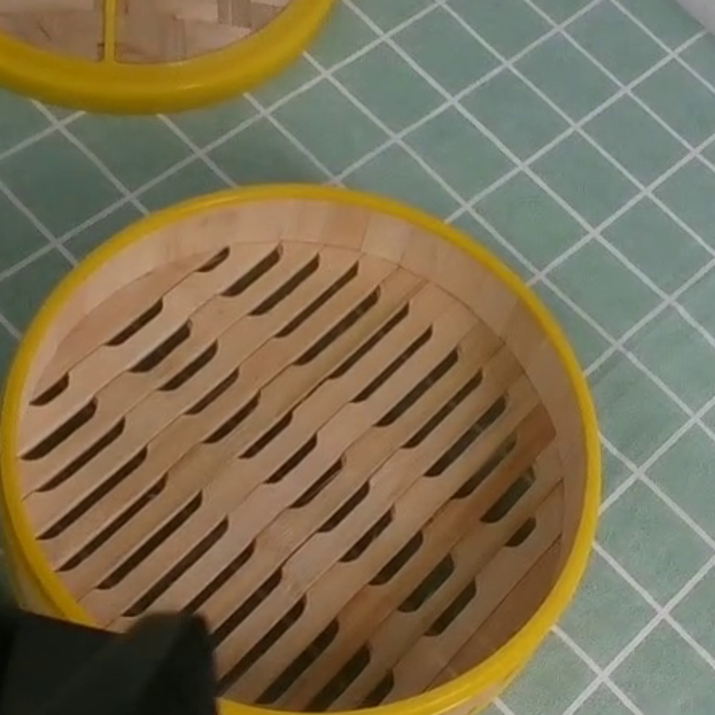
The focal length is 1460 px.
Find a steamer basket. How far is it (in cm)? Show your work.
Position in the image: (301, 437)
Edges: (70, 275), (532, 652)
Apparent span = √((532 − 70)² + (652 − 275)²) = 596 px
Physical span ≈ 22.3 cm
Depth = focal length × physical span / apparent span = 1460 × 22.3 / 596 = 54.6 cm
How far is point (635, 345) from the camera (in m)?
0.672
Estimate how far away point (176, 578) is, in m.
0.545
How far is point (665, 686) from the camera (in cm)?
59.0
